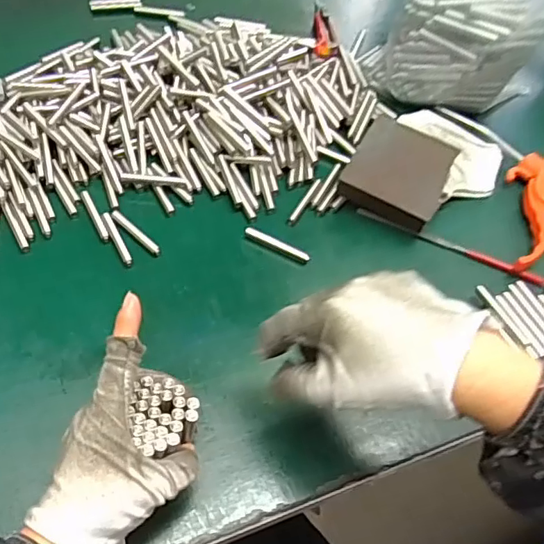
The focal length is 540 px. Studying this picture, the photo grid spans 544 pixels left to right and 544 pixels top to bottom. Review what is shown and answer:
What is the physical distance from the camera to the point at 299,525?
0.529 meters

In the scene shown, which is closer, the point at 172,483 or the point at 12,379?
the point at 172,483

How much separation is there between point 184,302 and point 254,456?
136mm

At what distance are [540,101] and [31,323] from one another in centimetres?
65.4

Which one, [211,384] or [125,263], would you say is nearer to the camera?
[211,384]

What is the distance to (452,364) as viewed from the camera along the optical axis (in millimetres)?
267

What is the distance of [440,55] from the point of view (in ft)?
1.913

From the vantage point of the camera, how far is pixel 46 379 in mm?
365

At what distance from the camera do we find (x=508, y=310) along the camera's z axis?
46.6 centimetres

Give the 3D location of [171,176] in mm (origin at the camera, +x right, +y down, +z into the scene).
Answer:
(-97, -84, 512)

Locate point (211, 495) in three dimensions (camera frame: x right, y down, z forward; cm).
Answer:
(-4.0, 14.8, 33.4)

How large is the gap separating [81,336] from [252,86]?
0.309 m

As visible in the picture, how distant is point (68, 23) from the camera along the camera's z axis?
0.659 meters

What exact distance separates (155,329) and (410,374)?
0.204 m

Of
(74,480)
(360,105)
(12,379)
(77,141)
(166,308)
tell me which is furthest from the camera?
(360,105)

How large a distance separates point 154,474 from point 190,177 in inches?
11.88

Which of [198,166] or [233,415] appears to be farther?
[198,166]

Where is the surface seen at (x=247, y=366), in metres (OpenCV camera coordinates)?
(-0.020, 0.073, 0.399)

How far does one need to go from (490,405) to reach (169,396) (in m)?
0.170

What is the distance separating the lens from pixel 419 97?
24.32 inches

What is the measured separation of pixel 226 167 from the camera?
1.711ft

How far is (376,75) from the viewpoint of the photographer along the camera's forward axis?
2.093ft

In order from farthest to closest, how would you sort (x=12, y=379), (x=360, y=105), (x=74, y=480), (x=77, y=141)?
(x=360, y=105), (x=77, y=141), (x=12, y=379), (x=74, y=480)
